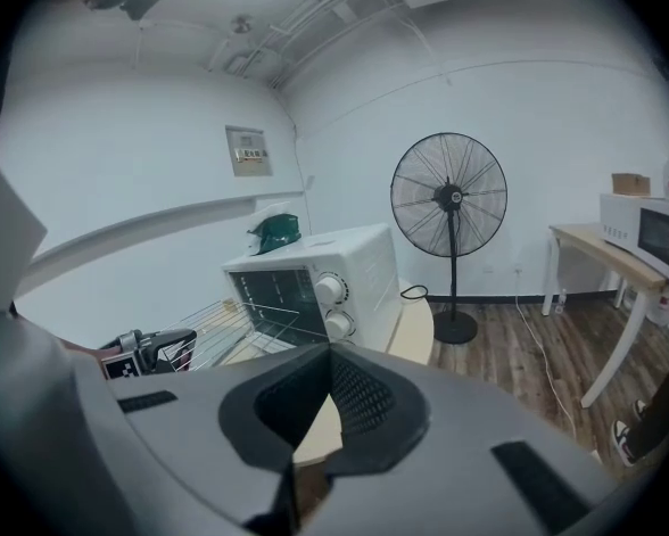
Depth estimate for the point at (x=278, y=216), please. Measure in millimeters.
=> ~445 mm
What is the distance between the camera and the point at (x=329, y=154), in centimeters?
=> ~167.9 cm
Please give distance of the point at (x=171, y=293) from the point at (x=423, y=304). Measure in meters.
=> ~1.678 m
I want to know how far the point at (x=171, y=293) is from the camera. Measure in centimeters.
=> ~105.5 cm
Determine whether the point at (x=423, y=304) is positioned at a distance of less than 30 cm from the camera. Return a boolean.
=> false
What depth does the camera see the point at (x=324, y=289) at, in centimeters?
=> ~23.8 cm
